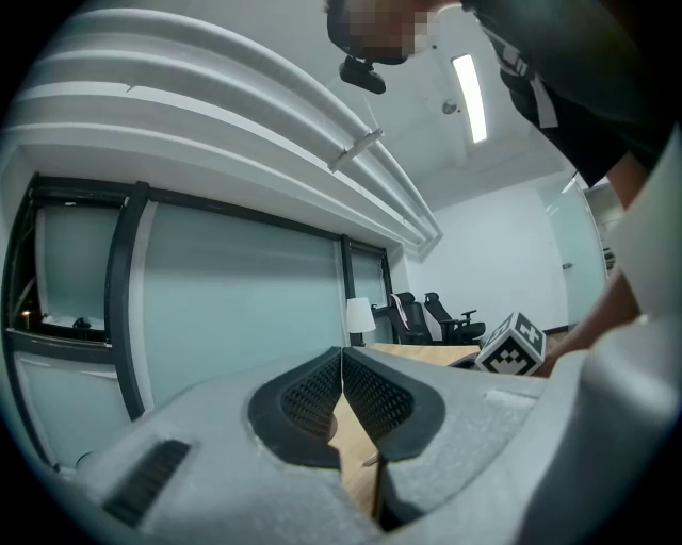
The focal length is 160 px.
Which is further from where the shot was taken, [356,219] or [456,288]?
[456,288]

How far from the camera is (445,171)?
2.548 metres

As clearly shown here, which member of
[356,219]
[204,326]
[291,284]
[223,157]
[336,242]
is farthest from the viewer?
[336,242]

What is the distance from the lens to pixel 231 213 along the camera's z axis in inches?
35.87

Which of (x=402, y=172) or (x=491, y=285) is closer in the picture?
(x=402, y=172)

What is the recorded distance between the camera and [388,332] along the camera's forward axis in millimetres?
2083

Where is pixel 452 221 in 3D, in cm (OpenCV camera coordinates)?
(197.5, -87.8, 247.5)

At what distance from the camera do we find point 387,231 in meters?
1.890

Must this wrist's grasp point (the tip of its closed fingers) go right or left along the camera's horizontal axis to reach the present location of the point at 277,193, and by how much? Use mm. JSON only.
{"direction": "left", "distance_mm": 392}

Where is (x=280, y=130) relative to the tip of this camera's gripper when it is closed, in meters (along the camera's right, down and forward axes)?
(-0.322, -0.782, 0.534)

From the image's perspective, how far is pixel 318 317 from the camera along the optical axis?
1.329m

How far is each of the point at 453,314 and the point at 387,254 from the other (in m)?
1.549

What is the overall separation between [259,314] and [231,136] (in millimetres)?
1082

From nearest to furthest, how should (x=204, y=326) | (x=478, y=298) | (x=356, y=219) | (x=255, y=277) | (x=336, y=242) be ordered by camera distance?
(x=204, y=326), (x=255, y=277), (x=356, y=219), (x=336, y=242), (x=478, y=298)

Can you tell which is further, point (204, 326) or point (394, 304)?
point (394, 304)

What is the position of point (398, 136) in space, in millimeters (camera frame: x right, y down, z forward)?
(843, -2013, 1917)

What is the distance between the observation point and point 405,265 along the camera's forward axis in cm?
211.3

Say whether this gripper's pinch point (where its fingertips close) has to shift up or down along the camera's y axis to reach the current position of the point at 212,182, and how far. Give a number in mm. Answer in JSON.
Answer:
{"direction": "up", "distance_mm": 532}

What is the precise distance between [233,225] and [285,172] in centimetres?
49.2

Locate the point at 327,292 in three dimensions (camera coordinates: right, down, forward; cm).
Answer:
(-12.8, 19.6, 146.6)

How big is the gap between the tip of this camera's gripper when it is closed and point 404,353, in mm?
938

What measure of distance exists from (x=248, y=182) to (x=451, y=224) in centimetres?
304.1

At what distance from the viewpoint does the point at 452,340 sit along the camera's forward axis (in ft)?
5.651

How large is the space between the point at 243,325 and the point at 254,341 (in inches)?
5.00

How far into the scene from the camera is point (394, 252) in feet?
7.327

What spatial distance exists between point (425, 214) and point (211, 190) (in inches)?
82.04

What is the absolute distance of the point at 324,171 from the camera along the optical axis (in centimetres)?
104.8
